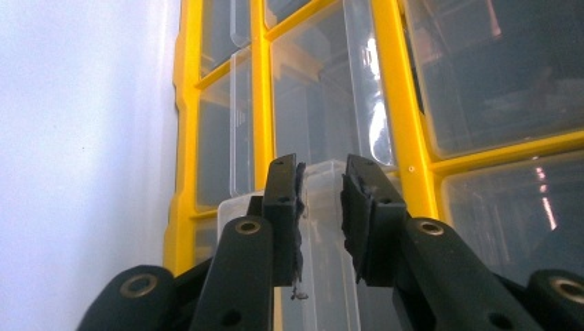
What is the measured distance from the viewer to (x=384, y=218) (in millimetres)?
76

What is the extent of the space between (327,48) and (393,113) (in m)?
0.069

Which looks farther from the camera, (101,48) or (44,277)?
(101,48)

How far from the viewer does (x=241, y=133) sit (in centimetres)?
20.9

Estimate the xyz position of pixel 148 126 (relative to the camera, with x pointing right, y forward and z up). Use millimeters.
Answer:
(-127, 264, 34)

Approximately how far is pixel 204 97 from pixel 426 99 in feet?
0.647

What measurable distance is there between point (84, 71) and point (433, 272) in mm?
278

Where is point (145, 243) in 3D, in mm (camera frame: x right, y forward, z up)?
(-118, 240, -63)

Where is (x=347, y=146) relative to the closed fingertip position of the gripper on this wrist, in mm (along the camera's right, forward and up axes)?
(22, 50, 16)

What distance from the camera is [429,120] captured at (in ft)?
0.443

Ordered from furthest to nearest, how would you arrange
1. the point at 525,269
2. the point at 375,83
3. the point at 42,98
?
the point at 42,98
the point at 375,83
the point at 525,269

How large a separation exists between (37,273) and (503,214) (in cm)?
25.7

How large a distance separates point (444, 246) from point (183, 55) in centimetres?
28.5

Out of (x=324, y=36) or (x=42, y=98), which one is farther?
(x=42, y=98)

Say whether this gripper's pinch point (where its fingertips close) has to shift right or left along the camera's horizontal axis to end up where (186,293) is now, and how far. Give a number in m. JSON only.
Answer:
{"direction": "left", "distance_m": 0.031}

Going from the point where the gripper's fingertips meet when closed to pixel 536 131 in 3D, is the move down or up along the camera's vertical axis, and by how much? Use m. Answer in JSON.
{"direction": "up", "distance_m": 0.019}

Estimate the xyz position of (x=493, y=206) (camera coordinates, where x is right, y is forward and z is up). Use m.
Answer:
(0.079, 0.115, -0.016)

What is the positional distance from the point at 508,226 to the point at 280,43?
17.4 centimetres

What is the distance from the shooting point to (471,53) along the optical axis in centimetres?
13.2

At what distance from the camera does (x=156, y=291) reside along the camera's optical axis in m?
0.055

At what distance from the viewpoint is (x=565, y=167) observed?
103 millimetres

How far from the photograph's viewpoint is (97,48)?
0.246m

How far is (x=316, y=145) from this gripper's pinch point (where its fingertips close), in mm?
68

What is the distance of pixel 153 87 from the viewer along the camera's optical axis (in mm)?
276

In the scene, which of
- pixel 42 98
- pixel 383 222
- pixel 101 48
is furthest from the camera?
pixel 101 48

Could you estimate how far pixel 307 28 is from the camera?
19.7 cm
